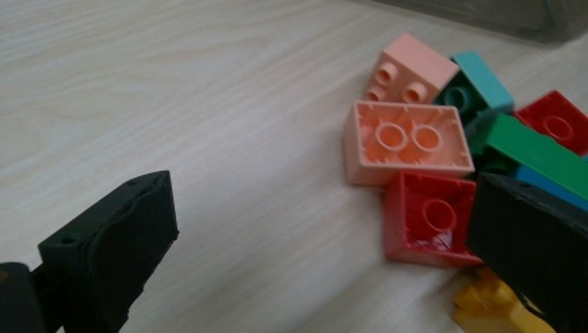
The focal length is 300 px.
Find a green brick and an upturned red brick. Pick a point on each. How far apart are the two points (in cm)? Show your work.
Green brick: at (538, 151), depth ≈ 12.1 cm
Upturned red brick: at (426, 221), depth ≈ 11.3 cm
Gap in the image plane ≈ 5.6 cm
Depth gap = 12.1 - 11.3 = 0.8 cm
Total distance = √(gap in the image plane² + depth gap²) = √(5.6² + 0.8²) = 5.7 cm
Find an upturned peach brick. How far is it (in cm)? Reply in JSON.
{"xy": [405, 139], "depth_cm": 12.8}
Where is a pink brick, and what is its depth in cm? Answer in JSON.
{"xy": [411, 68], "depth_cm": 13.4}
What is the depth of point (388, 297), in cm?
12.1
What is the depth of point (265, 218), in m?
0.131
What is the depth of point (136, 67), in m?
0.160
